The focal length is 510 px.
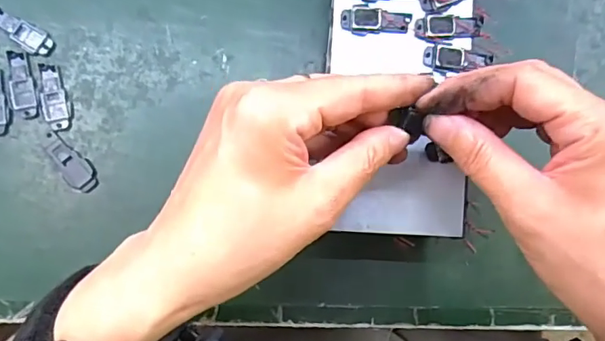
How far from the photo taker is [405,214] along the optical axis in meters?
0.288

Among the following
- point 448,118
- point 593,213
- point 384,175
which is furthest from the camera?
point 384,175

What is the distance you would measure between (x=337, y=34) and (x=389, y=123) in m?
0.077

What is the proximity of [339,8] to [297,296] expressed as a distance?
0.172m

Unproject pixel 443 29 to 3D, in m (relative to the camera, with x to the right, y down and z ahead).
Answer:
(0.081, -0.080, 0.290)

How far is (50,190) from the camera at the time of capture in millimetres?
312

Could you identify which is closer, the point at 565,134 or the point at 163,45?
the point at 565,134

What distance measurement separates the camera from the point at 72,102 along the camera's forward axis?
318 mm

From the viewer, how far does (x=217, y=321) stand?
312 millimetres

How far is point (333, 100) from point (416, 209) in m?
0.111

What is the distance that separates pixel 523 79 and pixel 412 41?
0.098 m

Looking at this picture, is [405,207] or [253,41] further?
[253,41]

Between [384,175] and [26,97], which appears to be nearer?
[384,175]

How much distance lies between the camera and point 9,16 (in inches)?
12.58

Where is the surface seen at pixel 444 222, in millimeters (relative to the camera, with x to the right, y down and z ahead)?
(82, 29, 288)

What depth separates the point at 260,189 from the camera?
0.198 m

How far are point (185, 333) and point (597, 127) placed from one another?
8.21 inches

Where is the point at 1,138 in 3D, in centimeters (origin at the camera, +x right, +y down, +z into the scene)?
(-17.5, -1.8, 31.4)

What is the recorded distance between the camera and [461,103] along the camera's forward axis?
0.722ft

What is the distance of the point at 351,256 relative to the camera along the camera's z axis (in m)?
0.318

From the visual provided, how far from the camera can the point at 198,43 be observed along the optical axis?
32.5cm

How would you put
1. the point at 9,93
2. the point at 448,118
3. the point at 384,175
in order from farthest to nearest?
the point at 9,93 → the point at 384,175 → the point at 448,118

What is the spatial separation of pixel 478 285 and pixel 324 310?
100 mm
